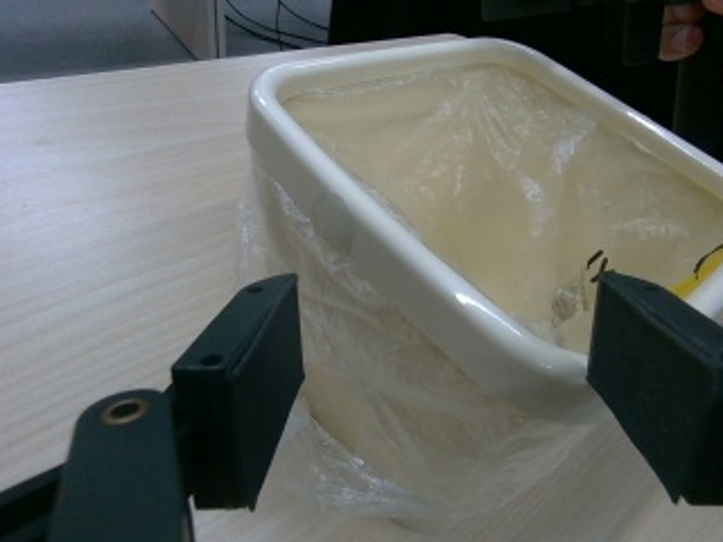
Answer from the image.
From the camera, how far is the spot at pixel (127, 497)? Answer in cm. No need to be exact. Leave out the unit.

5

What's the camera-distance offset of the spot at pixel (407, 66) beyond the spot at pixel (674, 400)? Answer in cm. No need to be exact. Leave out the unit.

15

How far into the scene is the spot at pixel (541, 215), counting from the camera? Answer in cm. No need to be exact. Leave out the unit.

24

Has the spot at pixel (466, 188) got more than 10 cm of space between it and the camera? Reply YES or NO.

YES.

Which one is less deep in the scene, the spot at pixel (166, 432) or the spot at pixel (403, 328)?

spot at pixel (166, 432)

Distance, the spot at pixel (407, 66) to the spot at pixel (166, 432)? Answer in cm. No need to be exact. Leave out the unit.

19

